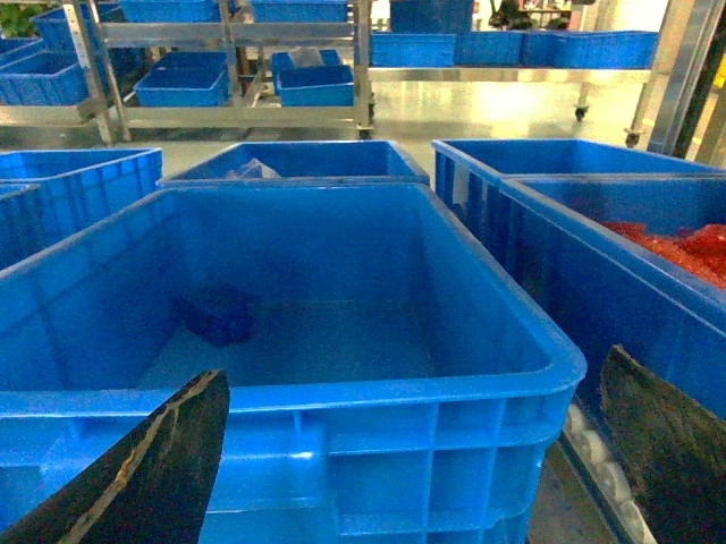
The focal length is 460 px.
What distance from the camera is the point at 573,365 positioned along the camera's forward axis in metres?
0.19

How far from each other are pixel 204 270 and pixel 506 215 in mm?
386

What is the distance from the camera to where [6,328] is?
27.6 centimetres

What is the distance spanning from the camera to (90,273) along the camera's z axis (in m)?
0.37

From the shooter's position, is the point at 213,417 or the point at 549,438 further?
the point at 549,438

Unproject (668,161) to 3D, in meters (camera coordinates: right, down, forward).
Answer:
(0.482, -0.198, 0.748)

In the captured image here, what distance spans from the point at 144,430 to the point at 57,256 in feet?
1.04

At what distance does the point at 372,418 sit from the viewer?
17.5cm

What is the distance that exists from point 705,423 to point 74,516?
0.10 metres

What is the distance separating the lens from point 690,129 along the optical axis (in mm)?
836

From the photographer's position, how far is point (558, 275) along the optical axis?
0.44 metres

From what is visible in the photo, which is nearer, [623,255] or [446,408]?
[446,408]

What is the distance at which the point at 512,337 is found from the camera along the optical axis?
243mm

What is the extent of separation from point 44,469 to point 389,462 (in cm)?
12.6

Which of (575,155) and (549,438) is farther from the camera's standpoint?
(575,155)

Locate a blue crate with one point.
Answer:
(339, 283)

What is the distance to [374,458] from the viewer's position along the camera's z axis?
18.6 cm

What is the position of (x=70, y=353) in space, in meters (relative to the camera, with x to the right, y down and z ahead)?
(-0.223, 0.053, 0.336)
